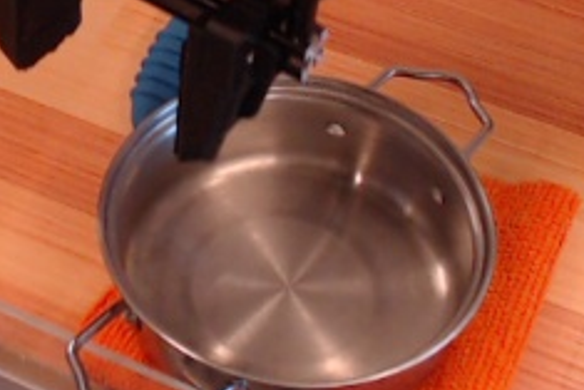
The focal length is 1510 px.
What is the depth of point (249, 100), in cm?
38.2
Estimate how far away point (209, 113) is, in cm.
35.7
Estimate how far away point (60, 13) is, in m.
0.401
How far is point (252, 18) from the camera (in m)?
0.340
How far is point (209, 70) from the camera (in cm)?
34.8
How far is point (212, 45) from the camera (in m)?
0.342
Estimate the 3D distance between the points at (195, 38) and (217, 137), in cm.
3.1
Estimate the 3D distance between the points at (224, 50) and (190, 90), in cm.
2.0
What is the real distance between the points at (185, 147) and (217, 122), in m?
0.018
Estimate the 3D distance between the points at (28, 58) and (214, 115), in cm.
6.3
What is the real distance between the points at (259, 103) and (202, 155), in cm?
2.2
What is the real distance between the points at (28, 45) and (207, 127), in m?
0.059
